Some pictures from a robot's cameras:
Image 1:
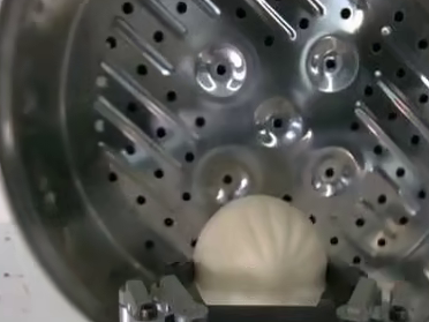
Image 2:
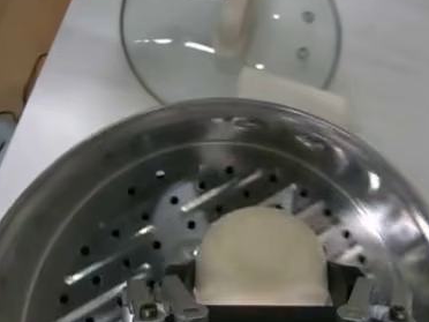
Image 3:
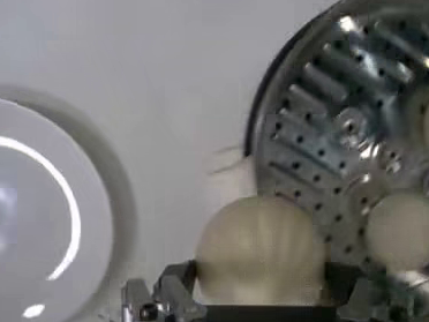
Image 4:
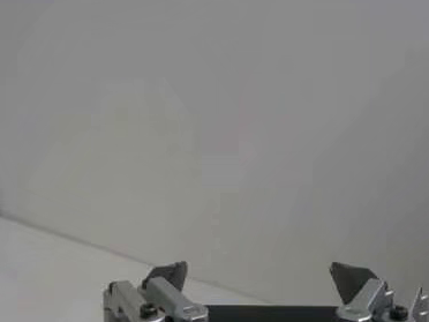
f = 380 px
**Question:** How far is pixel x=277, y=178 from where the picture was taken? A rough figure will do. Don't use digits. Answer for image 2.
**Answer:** thirty centimetres

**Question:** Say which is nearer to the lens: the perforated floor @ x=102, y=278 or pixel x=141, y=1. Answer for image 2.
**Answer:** the perforated floor @ x=102, y=278

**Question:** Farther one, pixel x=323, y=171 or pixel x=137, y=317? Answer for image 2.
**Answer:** pixel x=323, y=171

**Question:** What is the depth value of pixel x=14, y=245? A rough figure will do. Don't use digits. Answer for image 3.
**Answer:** fifty-two centimetres

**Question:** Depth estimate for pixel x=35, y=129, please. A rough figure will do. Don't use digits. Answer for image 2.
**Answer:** forty-six centimetres

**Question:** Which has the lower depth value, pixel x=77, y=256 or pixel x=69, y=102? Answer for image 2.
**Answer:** pixel x=77, y=256

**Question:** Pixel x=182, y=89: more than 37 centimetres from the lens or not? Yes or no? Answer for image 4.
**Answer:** yes

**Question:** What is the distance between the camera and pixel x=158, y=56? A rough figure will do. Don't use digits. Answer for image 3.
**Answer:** forty-nine centimetres

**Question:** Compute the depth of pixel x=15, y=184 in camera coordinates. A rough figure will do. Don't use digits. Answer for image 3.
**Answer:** fifty-one centimetres

